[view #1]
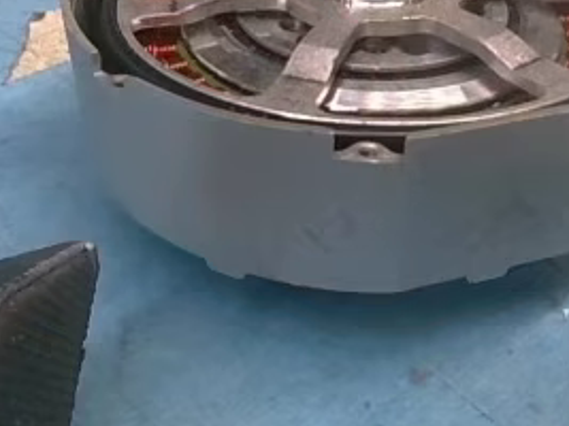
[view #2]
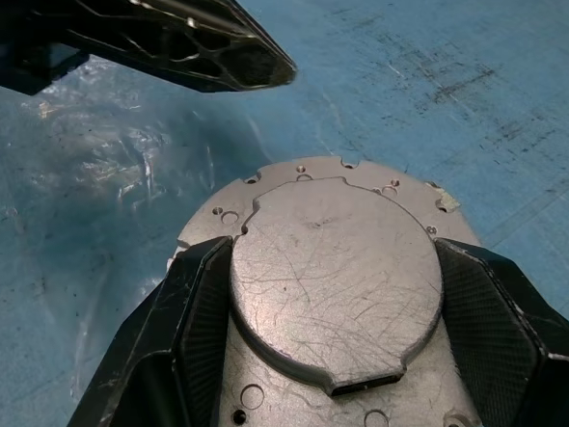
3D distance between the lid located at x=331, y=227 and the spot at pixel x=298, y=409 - 1.7 in
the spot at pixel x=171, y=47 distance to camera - 4.3 in
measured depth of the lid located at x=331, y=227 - 4.0 in
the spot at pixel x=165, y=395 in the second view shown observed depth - 2.5 in
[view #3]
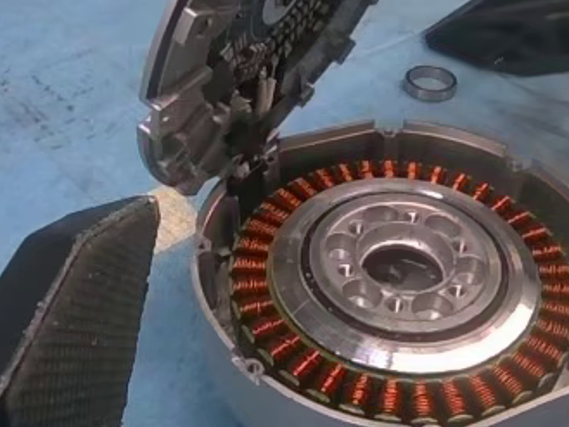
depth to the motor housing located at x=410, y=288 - 6.1 in
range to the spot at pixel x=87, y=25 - 11.3 in
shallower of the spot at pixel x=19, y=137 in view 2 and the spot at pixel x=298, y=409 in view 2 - The spot at pixel x=298, y=409 in view 2
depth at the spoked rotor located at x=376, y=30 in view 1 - 4.8 in
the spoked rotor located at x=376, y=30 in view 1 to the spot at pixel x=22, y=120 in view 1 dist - 2.9 in
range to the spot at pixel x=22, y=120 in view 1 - 6.3 in
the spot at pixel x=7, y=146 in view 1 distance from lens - 6.0 in
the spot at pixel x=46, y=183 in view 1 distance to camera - 5.7 in
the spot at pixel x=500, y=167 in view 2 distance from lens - 7.3 in
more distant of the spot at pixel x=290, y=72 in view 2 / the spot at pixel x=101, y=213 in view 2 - The spot at pixel x=101, y=213 in view 2
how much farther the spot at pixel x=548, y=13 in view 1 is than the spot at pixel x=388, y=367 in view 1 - 0.8 in
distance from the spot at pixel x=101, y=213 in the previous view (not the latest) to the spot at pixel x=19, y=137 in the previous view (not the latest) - 2.8 in
